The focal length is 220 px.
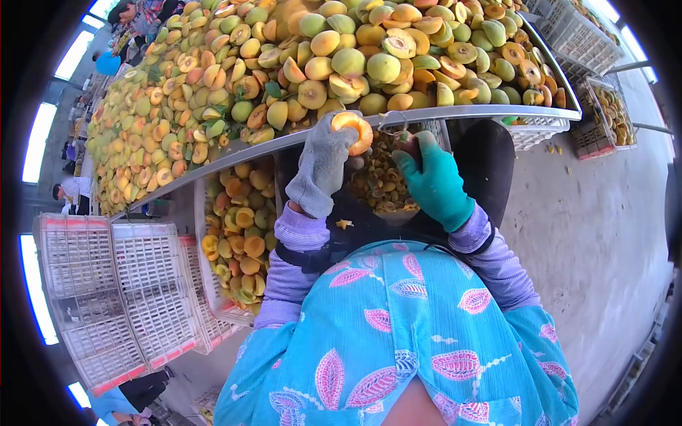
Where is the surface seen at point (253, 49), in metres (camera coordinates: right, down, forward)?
(-0.238, -0.395, 0.379)

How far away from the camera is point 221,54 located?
1.263 feet

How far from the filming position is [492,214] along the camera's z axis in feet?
1.19

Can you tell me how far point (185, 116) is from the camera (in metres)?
0.44

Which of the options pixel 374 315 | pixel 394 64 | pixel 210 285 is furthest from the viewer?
pixel 210 285

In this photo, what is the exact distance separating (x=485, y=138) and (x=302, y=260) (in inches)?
15.91

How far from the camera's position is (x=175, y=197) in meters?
0.99

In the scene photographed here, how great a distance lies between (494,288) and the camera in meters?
0.25

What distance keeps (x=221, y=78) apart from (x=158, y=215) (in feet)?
3.46

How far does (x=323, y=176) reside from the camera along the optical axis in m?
0.27

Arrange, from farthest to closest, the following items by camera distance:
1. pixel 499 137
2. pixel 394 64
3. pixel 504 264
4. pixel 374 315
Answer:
1. pixel 499 137
2. pixel 394 64
3. pixel 504 264
4. pixel 374 315

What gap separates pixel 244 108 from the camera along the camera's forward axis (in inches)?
16.97

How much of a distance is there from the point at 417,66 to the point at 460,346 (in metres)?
0.44

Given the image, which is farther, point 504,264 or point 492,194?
point 492,194

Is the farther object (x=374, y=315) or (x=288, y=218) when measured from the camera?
(x=288, y=218)

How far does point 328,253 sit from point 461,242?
0.20m

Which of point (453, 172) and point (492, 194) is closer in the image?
point (453, 172)

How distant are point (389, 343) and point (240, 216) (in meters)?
0.52

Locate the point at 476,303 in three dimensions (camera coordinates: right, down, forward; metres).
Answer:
(0.141, 0.104, 0.201)

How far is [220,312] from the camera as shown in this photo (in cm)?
60.1

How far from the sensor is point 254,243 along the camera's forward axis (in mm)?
539

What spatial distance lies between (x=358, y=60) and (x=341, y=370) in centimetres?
43.0

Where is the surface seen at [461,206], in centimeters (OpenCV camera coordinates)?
(13.7, -0.7, 24.7)
